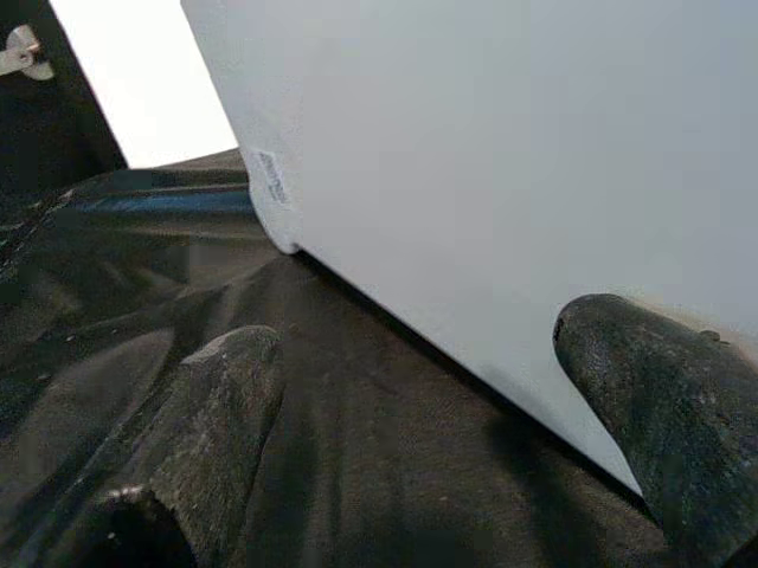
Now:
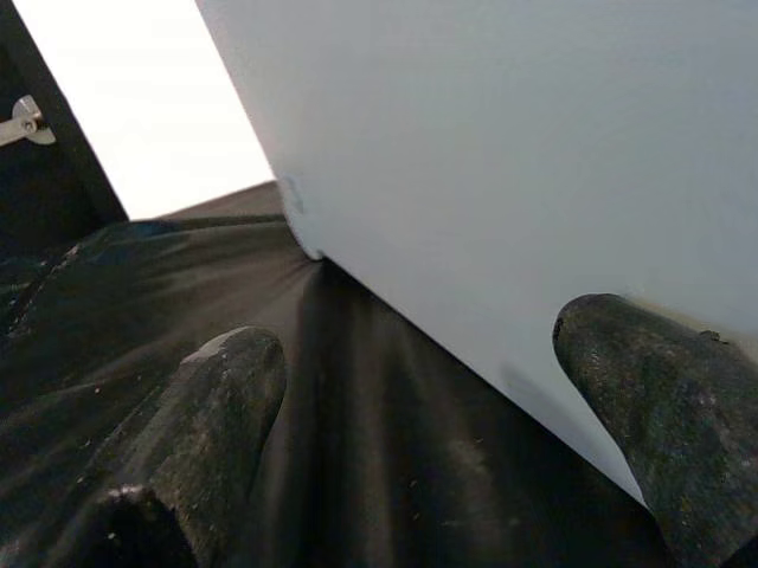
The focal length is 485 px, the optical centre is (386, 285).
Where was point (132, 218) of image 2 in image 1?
[131, 166]
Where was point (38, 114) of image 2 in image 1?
[35, 46]
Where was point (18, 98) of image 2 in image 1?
[13, 28]
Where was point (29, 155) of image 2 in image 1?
[24, 90]
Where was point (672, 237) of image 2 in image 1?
out of view
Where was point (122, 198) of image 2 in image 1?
[121, 143]
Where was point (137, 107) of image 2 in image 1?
[141, 46]
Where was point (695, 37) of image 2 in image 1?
out of view
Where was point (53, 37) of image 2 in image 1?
out of view
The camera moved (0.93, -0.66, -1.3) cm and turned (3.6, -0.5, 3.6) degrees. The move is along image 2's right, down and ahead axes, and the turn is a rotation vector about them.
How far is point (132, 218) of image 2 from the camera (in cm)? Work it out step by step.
In image 1: (131, 166)
Lens distortion: small
Corrected for the turn = (131, 166) rotated by (-3.6, 0.5, -3.6) degrees = (134, 214)
Parallax in y = 214 - 218 = -4 px, too small to triangulate
Depth by eye ≈ 68.2 cm
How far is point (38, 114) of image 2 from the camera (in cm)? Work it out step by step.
In image 1: (35, 46)
Lens distortion: small
Corrected for the turn = (35, 46) rotated by (-3.6, 0.5, -3.6) degrees = (38, 105)
Parallax in y = 105 - 114 = -9 px, too small to triangulate
Depth by eye ≈ 62.6 cm
